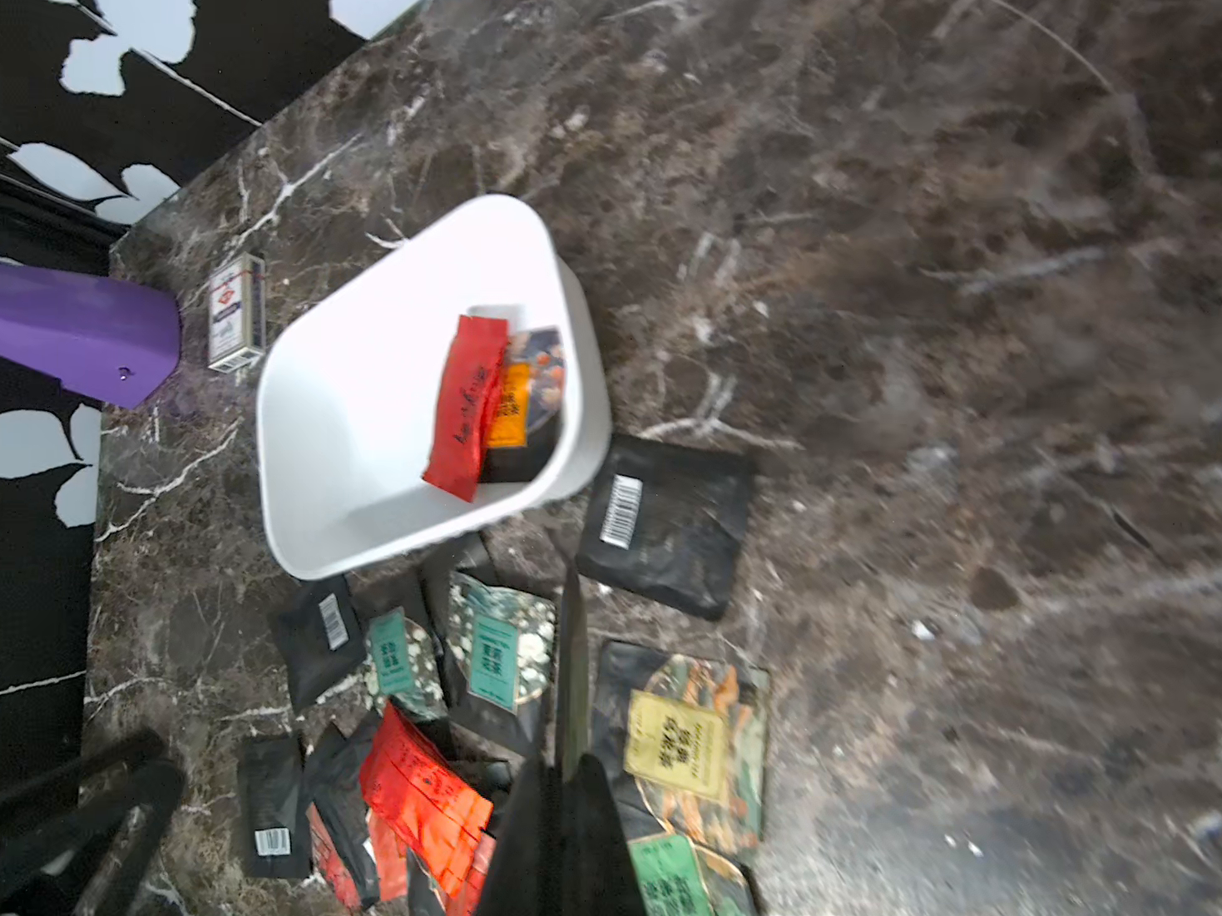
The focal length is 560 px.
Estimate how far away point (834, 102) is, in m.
0.280
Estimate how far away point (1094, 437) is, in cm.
21.6
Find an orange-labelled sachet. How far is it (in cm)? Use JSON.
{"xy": [424, 802], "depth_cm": 32.9}
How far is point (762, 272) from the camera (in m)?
0.288
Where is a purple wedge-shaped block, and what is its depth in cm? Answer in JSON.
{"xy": [81, 327], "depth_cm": 51.5}
